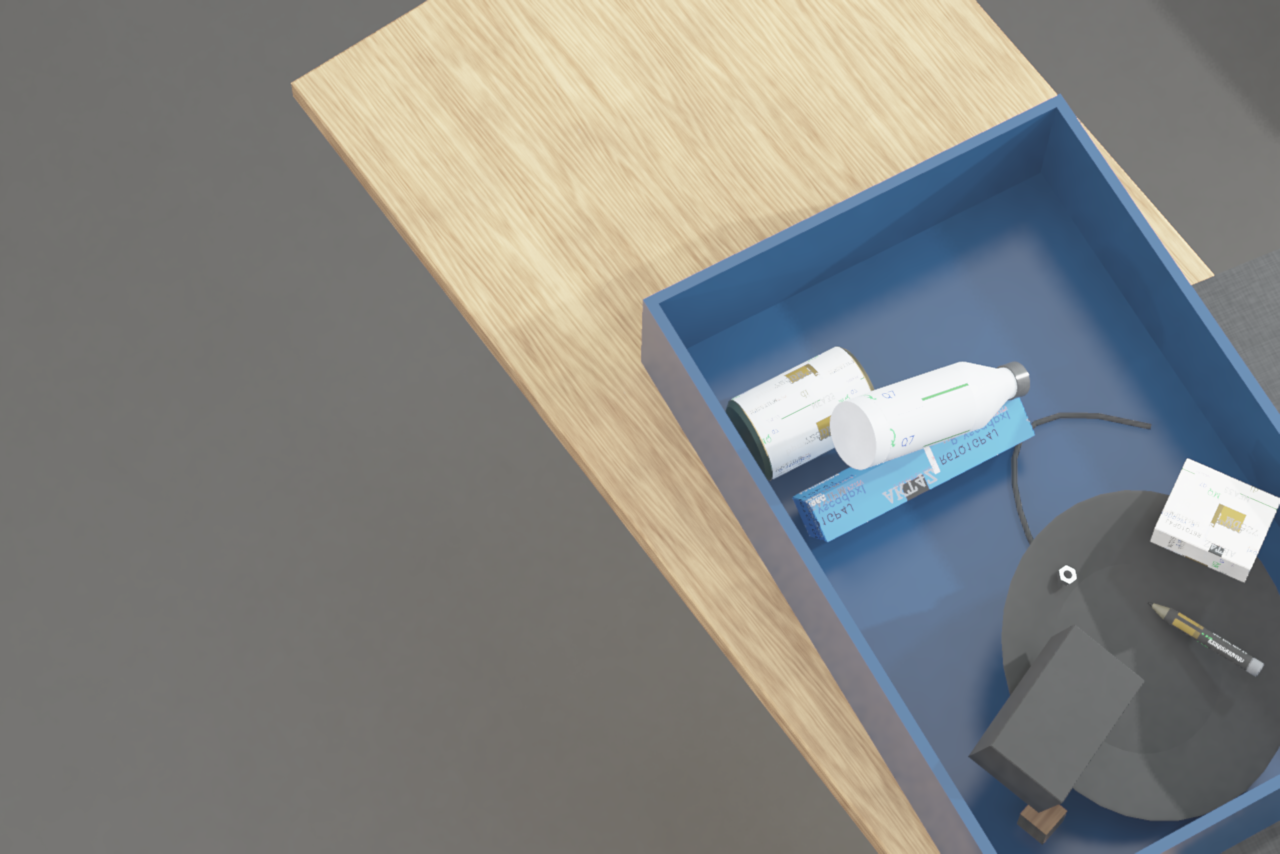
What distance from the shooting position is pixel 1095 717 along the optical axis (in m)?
2.753

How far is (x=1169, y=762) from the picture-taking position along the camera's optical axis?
9.362 feet

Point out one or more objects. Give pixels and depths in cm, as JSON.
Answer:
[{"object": "bottle", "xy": [922, 411], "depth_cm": 283.6}, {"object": "plate", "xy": [1188, 687], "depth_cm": 287.9}]

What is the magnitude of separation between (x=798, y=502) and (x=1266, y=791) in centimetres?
45.4

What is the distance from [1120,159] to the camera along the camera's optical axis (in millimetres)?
4029

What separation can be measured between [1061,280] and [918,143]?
17.9 cm

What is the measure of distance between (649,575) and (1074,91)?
0.768 m

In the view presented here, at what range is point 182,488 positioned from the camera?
385.1cm

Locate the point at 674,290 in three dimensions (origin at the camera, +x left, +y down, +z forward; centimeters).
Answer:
(-2.8, -11.1, 290.5)

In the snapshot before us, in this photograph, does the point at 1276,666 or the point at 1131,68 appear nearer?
the point at 1276,666

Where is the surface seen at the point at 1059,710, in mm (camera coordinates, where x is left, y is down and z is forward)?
(-323, 219, 2746)

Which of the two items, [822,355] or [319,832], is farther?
[319,832]

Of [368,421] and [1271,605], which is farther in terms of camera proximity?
[368,421]

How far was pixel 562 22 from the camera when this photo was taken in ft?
10.324

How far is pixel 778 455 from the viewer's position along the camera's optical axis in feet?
9.549

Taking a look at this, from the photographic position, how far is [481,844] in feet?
12.116

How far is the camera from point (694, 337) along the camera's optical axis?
300.0cm

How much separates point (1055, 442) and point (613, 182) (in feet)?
1.460
